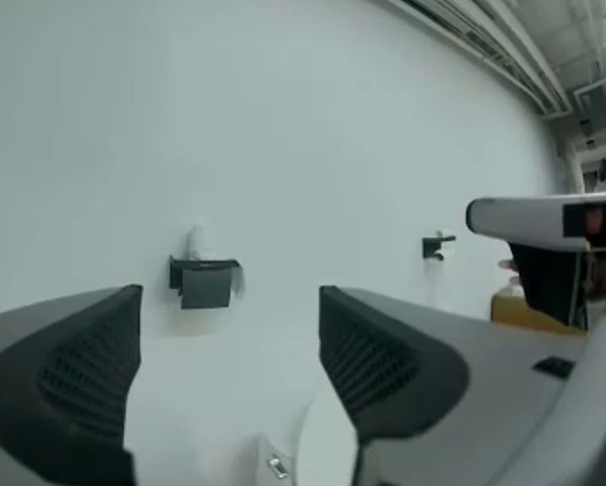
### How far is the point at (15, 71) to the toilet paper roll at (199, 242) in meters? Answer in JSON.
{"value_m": 0.732}

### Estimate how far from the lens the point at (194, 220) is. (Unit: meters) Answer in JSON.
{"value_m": 0.705}

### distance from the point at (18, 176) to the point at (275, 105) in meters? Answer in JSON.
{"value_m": 0.819}

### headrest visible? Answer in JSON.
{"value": false}

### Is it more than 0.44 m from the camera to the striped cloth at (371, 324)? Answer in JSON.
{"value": null}

